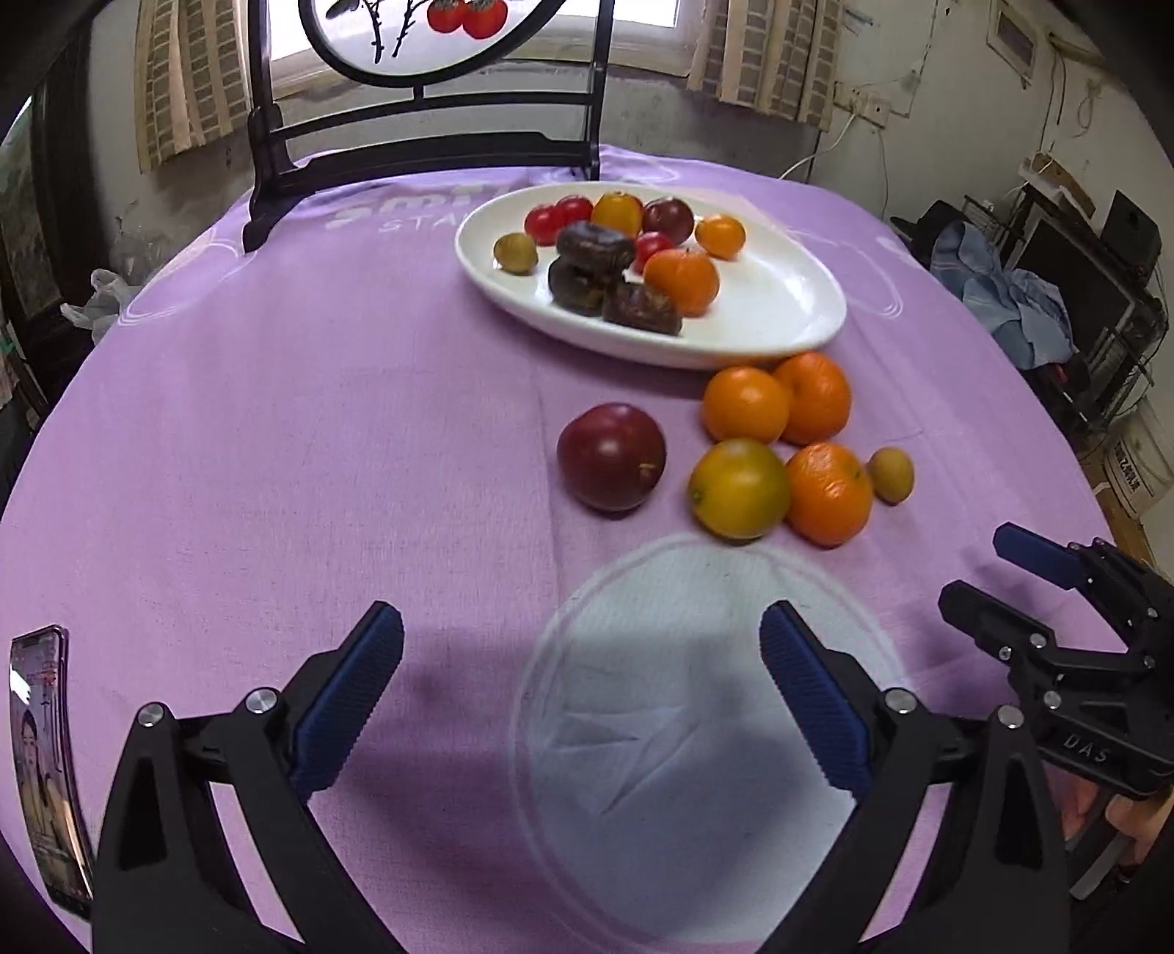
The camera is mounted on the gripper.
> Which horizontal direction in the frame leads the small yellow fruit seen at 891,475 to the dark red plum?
Left.
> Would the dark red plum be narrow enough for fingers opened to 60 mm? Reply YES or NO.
YES.
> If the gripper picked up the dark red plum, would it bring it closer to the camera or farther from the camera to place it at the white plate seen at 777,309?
Farther.
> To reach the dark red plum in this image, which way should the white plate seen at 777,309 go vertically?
Down.
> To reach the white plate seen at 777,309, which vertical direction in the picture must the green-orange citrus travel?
Up.
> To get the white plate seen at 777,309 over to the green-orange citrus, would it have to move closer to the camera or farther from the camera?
Closer.
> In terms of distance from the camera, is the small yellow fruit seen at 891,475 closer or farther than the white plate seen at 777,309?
Closer.
